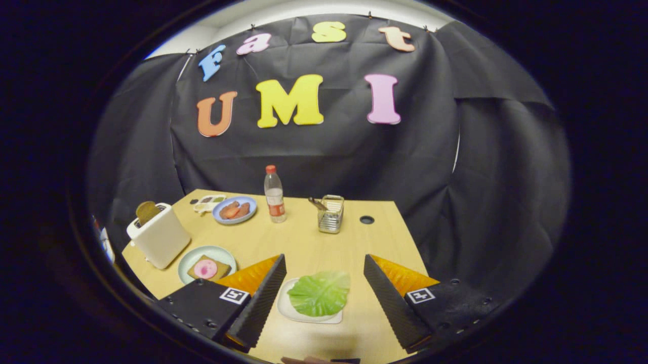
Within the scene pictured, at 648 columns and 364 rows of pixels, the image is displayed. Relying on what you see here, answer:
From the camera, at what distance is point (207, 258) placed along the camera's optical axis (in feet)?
1.060

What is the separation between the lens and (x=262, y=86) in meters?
0.657

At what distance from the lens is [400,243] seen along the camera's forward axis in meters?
0.448

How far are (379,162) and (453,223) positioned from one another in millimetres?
556

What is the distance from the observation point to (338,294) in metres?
0.284

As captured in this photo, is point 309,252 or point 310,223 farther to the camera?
point 310,223

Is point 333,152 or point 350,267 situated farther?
point 333,152

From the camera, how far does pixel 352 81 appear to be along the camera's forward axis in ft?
2.032

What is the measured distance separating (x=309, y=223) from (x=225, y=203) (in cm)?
42.2

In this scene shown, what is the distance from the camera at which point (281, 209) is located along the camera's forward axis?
0.561m

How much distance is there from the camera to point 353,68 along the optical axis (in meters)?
0.586

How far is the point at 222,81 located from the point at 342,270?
122.6cm

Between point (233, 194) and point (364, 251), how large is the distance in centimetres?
72.3

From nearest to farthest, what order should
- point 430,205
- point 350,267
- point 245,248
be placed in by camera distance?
1. point 350,267
2. point 245,248
3. point 430,205

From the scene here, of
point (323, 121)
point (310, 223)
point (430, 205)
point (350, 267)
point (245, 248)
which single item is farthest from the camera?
point (430, 205)

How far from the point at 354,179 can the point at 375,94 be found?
1.677 feet

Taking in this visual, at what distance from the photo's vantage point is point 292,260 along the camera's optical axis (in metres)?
0.400

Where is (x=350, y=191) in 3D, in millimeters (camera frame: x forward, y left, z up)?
(874, -117, -43)

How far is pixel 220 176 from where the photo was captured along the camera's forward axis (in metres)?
0.852

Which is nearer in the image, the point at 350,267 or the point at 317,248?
the point at 350,267

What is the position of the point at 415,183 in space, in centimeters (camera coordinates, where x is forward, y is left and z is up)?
(79.8, -46.6, 0.7)

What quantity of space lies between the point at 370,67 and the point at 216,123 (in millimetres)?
927

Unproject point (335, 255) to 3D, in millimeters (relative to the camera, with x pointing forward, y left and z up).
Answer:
(425, -20, -230)
